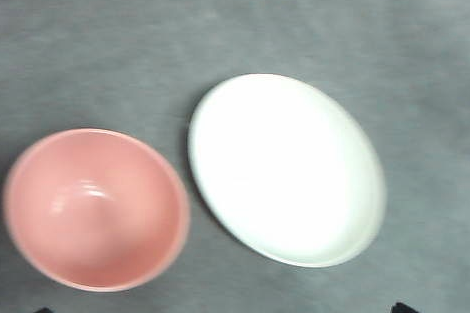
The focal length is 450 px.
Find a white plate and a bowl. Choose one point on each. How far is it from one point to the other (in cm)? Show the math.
White plate: at (287, 169), depth ≈ 45.2 cm
Bowl: at (98, 214), depth ≈ 36.5 cm
Difference across the image ≈ 17.0 cm
Depth difference = 45.2 − 36.5 = 8.7 cm
Straight-line distance = √(difference across the image² + depth difference²) = √(17.0² + 8.7²) = 19.1 cm
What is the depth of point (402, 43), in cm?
61.2
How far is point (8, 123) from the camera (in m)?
0.372
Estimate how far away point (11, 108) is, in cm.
37.7
